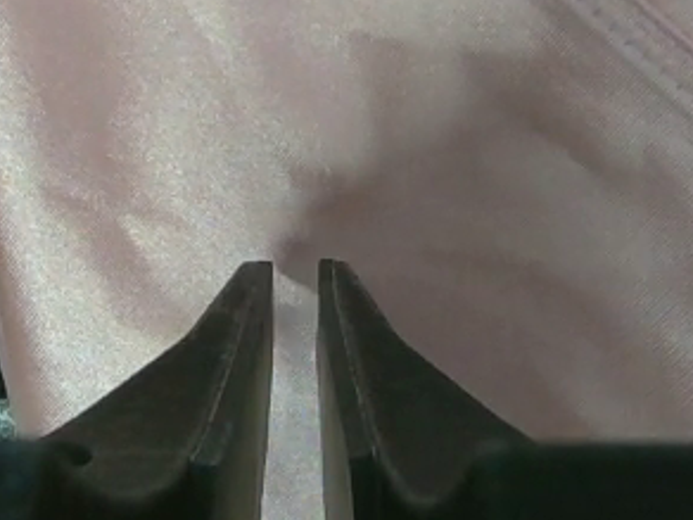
Prompt: Find the depth of the spot at (51, 153). Roughly is fine.
Response: Maybe 18 centimeters.

Prompt: camera to the spot at (119, 148) distance pls
Roughly is fine.
Response: Roughly 17 centimeters.

Prompt: I want the one farther from the camera, the spot at (677, 98) or the spot at (93, 58).
Response: The spot at (93, 58) is further away.

Prompt: What's the distance to the spot at (307, 100) from the camera position? Roughly is fine.
Response: Roughly 16 centimeters.

Prompt: From the camera's point of view, is the spot at (219, 276) more than 10 centimeters away? (Y/N)
Response: Y.

